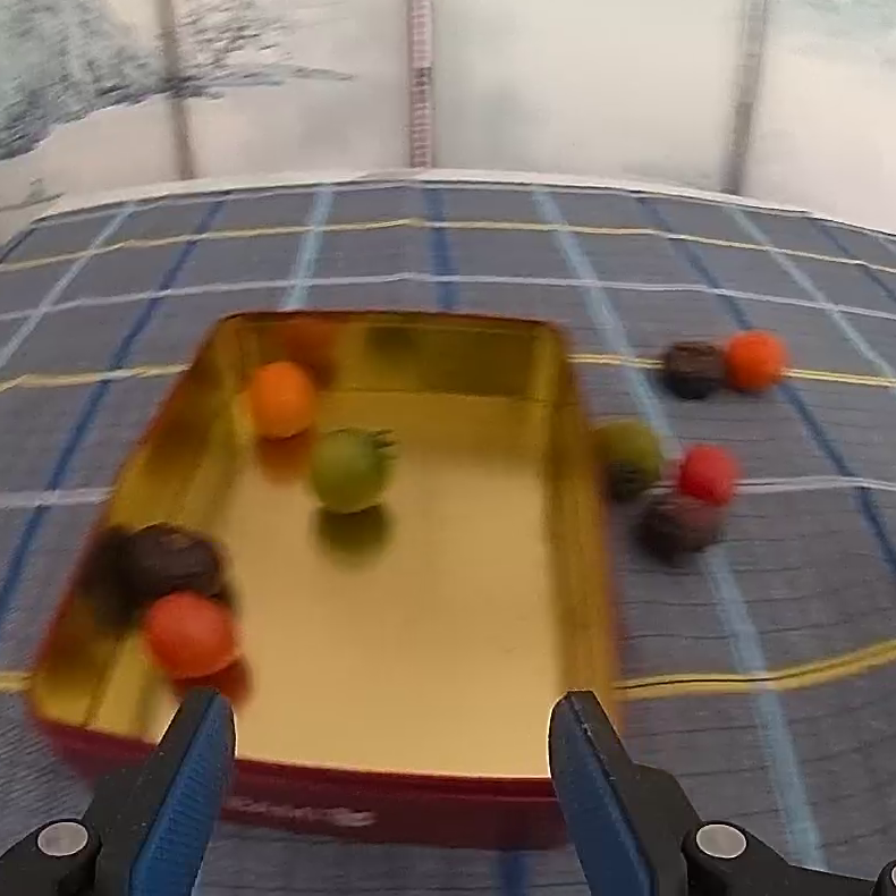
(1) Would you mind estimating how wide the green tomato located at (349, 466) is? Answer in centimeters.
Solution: I'd put it at 3.3 centimeters.
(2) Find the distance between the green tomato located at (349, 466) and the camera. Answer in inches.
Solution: Depth: 11.2 inches.
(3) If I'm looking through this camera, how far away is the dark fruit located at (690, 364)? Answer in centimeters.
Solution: Approximately 35.5 centimeters.
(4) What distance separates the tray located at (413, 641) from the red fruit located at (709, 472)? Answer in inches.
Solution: approx 5.9 inches
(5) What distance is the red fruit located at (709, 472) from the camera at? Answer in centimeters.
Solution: About 28.5 centimeters.
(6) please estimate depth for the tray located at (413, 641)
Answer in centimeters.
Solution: 25.8 centimeters, roughly.
